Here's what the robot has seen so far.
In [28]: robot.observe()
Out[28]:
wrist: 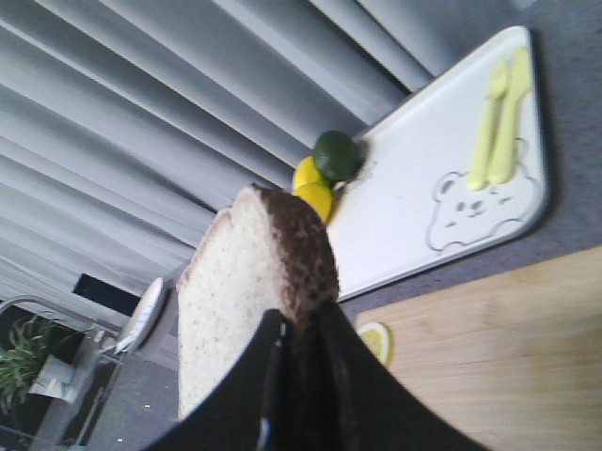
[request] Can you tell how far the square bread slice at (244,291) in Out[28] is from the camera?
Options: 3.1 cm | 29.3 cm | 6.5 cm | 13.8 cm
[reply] 13.8 cm
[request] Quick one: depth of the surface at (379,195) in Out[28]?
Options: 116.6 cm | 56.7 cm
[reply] 56.7 cm
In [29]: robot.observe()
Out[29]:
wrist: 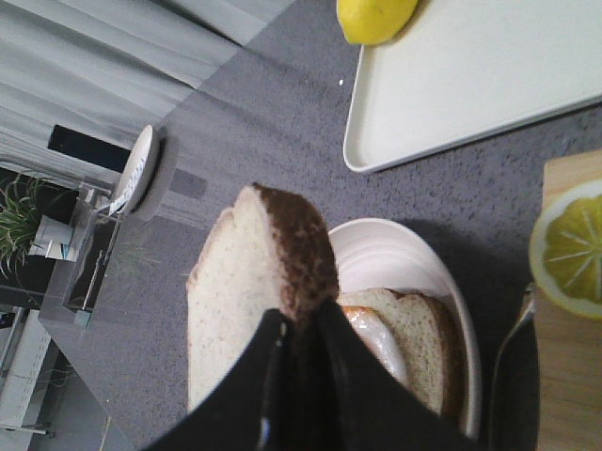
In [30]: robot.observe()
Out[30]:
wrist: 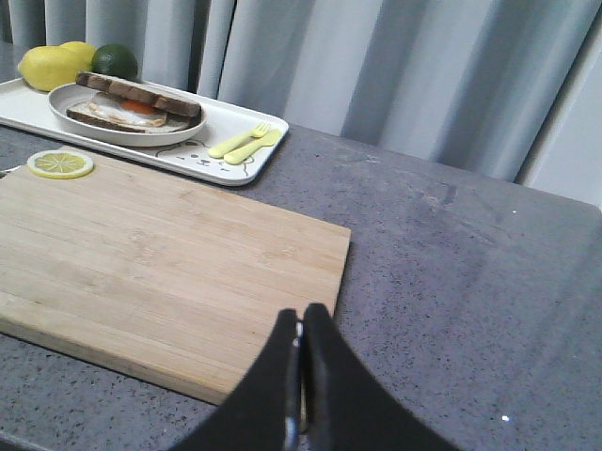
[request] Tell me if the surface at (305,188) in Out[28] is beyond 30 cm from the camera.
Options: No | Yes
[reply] Yes
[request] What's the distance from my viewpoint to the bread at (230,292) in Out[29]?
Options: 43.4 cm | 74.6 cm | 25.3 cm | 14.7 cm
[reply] 14.7 cm
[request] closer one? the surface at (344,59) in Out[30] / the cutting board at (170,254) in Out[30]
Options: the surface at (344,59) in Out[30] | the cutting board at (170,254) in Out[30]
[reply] the cutting board at (170,254) in Out[30]
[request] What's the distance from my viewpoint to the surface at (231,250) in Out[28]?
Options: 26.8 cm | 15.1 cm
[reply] 15.1 cm
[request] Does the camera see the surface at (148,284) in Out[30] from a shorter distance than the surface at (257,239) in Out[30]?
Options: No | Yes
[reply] Yes
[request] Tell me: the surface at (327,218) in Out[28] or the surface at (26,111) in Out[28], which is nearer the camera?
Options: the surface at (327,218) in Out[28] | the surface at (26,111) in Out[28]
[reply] the surface at (327,218) in Out[28]
